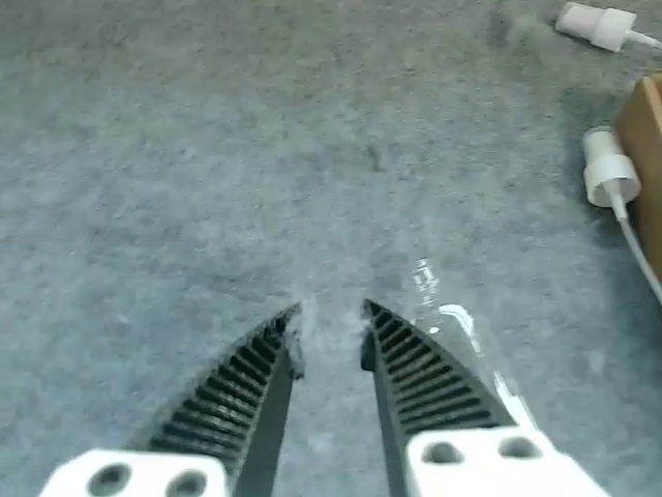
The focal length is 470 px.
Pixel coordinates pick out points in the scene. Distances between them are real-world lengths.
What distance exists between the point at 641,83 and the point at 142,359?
287mm

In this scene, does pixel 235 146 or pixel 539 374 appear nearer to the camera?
pixel 539 374

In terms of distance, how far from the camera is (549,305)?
0.224 meters

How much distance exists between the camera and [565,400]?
203 mm

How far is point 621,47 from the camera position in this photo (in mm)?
294

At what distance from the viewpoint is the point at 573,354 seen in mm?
213

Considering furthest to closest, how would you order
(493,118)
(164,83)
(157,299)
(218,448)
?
(164,83), (493,118), (157,299), (218,448)

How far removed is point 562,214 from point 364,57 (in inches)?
6.49

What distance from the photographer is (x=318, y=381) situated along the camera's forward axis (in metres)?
0.219

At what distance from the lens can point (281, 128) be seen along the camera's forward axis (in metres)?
0.291

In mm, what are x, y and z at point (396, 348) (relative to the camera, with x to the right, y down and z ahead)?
(16, 24, 110)

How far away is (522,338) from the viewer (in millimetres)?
218

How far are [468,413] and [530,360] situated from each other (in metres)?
0.142

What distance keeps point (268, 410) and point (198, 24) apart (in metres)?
0.334

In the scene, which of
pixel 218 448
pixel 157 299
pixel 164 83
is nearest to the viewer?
pixel 218 448

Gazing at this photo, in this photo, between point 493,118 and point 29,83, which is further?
point 29,83

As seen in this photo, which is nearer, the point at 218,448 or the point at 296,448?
the point at 218,448

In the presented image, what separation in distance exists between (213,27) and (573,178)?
0.883ft

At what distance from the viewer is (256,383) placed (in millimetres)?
102

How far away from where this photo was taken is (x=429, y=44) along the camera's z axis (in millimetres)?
318

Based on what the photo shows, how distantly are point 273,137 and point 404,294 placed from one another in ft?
0.426

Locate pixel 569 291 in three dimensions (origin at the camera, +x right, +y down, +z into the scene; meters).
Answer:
(0.116, 0.021, 0.226)

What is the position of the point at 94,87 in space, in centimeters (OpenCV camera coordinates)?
(-16.5, -11.2, 32.9)
